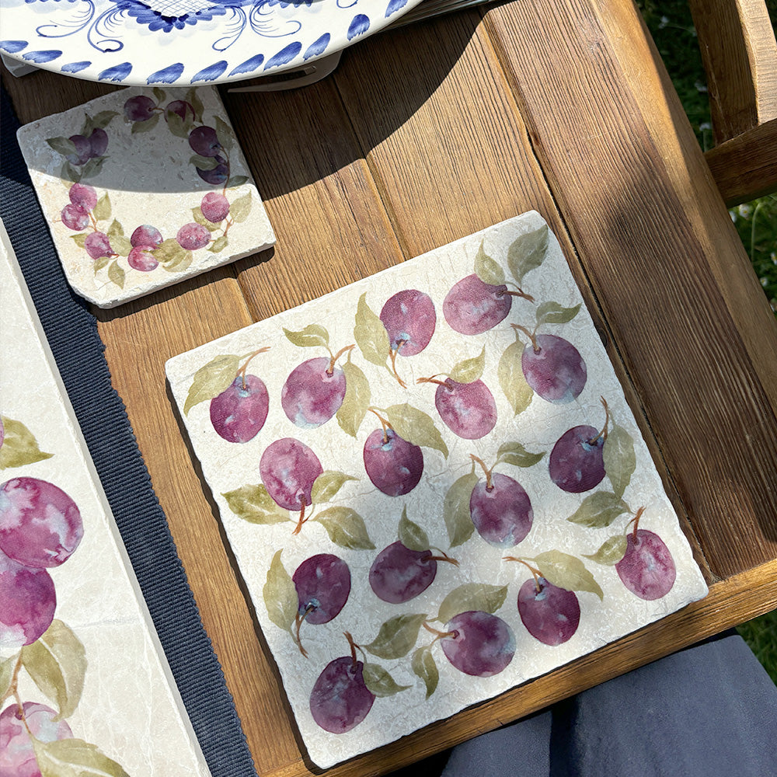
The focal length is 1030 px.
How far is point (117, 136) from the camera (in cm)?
49.6
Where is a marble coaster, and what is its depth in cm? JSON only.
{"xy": [430, 488], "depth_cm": 48.3}
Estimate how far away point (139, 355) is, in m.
0.499
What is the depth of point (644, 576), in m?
0.476
